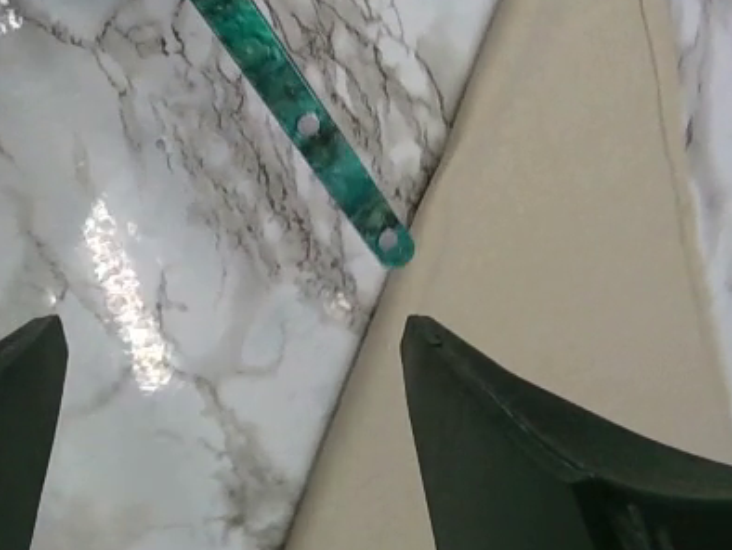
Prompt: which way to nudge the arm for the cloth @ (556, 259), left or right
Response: right

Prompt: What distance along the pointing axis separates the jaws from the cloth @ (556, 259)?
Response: roughly 15.2 centimetres

